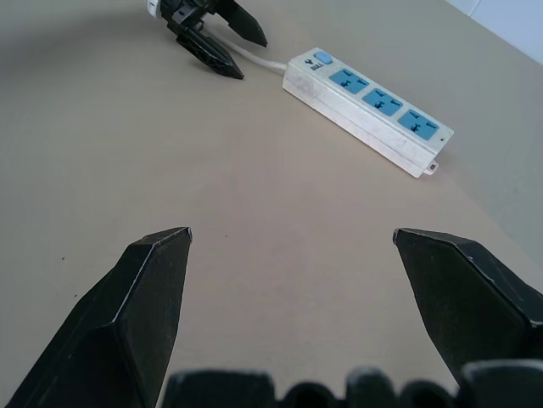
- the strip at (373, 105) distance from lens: 0.33 meters.
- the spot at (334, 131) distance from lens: 0.36 meters.
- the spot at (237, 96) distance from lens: 0.35 meters.
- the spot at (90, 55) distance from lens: 0.34 meters.
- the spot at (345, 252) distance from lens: 0.26 meters.
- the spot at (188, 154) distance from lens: 0.29 meters.
